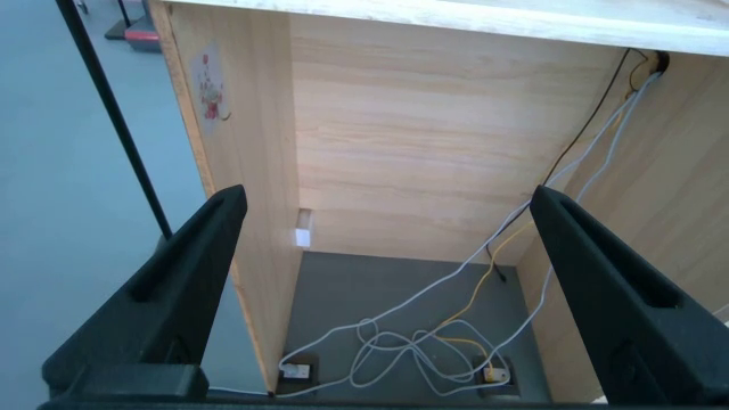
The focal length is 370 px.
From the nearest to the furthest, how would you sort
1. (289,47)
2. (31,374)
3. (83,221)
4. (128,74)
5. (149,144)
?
(289,47), (31,374), (83,221), (149,144), (128,74)

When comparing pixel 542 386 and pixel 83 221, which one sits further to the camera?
pixel 83 221

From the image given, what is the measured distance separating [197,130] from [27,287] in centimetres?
120.5

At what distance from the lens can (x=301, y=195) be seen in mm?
1120

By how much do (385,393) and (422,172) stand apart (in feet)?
2.000

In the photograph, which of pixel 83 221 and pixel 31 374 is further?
pixel 83 221

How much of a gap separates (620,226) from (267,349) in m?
0.829

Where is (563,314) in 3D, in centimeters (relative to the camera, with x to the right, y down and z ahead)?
(54.3, 27.3, 106.2)

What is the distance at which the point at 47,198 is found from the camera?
1401mm

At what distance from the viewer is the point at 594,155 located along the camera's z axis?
0.962 metres

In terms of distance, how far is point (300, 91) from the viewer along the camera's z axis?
886mm

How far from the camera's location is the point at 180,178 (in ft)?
5.253

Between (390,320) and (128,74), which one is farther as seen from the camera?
(128,74)

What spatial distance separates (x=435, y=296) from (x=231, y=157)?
908 millimetres

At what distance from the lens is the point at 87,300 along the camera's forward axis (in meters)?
1.166

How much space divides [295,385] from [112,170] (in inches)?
44.46

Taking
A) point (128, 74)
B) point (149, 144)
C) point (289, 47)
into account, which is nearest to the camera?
point (289, 47)

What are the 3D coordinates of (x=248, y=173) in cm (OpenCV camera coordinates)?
(-17.3, -6.1, 57.3)

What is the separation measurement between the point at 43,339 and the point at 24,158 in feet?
2.736

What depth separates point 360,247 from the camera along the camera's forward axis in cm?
129.3

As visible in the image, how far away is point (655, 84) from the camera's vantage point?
804mm

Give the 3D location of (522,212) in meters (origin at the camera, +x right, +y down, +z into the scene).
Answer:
(0.468, -0.008, 1.152)

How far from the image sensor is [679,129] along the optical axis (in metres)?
0.743
